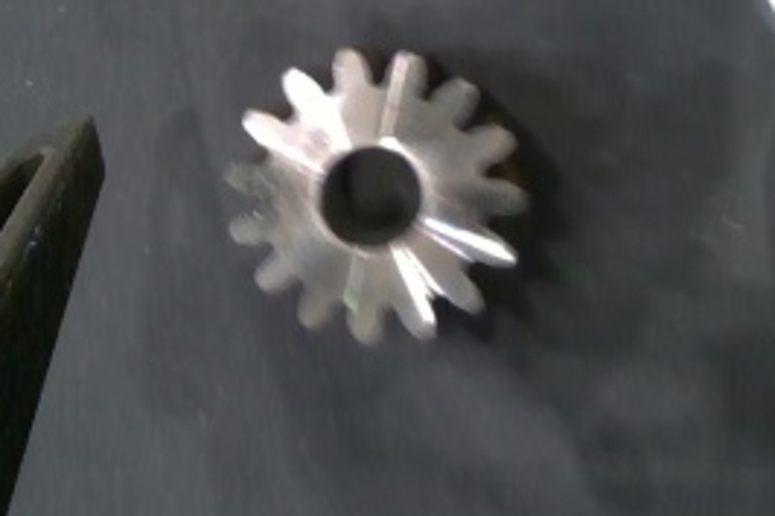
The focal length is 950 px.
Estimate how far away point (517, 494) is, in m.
0.165
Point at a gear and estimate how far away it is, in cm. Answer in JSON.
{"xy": [374, 190], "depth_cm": 13.5}
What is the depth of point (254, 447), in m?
0.168
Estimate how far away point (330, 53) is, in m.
0.156
